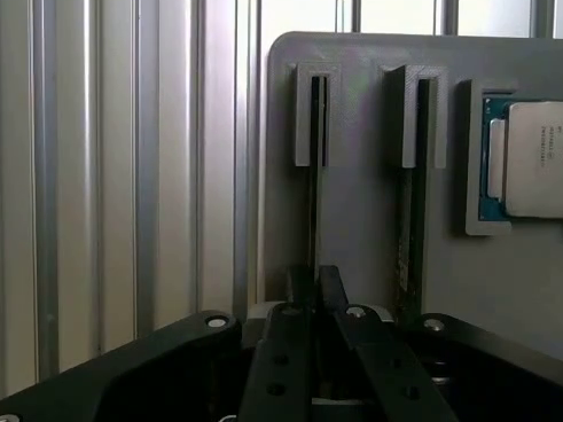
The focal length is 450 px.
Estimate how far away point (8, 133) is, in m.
0.177
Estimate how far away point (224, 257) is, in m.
0.181
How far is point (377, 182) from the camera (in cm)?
17.5
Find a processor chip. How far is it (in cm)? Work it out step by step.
Location: (556, 141)
Edge pixels: (553, 216), (557, 101)
Apparent span = √((557 - 553)² + (216 - 101)²) = 115 px
Physical span ≈ 4.2 cm
Distance from the camera = focal length · physical span / apparent span = 450 · 4.2 / 115 = 16.4 cm
